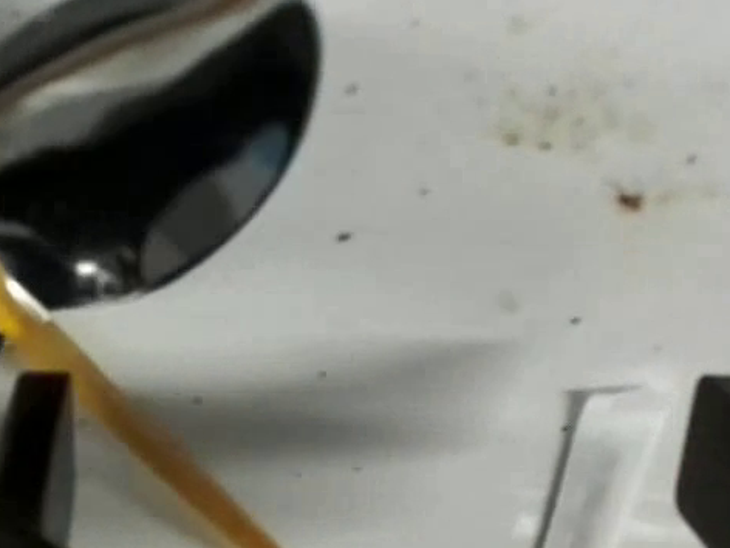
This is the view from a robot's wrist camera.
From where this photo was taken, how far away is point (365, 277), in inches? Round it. approx. 7 inches
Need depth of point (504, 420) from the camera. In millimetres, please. approx. 201 millimetres
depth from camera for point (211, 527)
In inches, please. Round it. approx. 8 inches
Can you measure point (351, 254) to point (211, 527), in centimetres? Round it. approx. 6 centimetres
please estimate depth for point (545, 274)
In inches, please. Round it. approx. 7 inches
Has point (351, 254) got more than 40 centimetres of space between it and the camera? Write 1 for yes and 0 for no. 0
